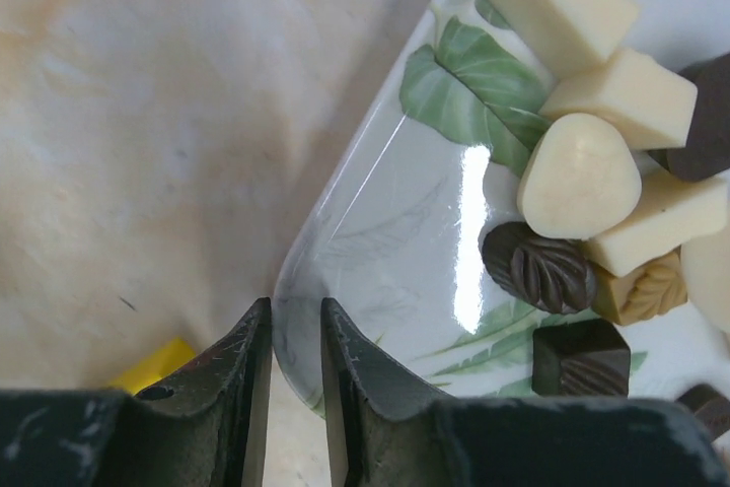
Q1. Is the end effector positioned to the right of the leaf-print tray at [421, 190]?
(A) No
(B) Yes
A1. A

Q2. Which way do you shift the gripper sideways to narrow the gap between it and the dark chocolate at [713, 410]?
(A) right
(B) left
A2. A

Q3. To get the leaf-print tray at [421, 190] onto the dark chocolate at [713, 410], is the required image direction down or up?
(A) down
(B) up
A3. A

